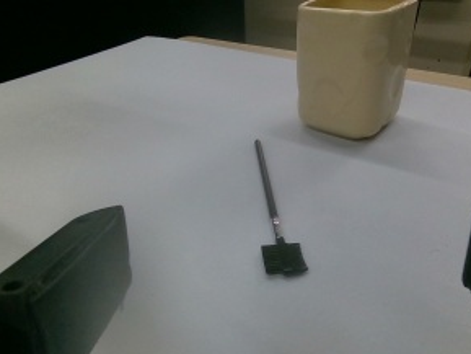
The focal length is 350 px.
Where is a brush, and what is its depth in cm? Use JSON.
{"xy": [284, 261], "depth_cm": 21.3}
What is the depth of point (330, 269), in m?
0.210
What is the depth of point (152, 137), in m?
0.357
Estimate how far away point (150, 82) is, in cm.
48.6
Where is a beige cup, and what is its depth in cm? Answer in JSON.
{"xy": [354, 31], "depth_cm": 26.6}
